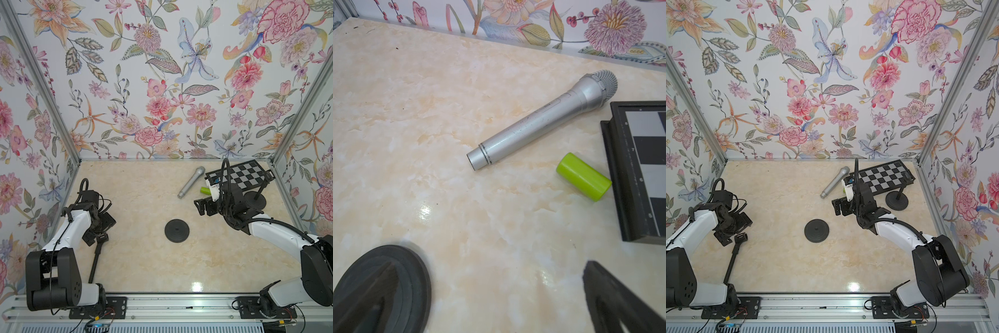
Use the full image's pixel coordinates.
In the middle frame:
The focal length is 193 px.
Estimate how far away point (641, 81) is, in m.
0.322
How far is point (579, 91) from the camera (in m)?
0.276
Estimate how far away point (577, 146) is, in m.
0.284
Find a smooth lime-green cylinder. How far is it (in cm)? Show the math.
Position in the image: (583, 177)
Edge pixels: (576, 187), (590, 167)
Span in the image = sqrt((590 - 576)^2 + (187 - 167)^2) = 24 px
True span ≈ 2.9 cm
Depth = focal length * true span / span in the image = 193 * 2.9 / 24 = 23.3 cm
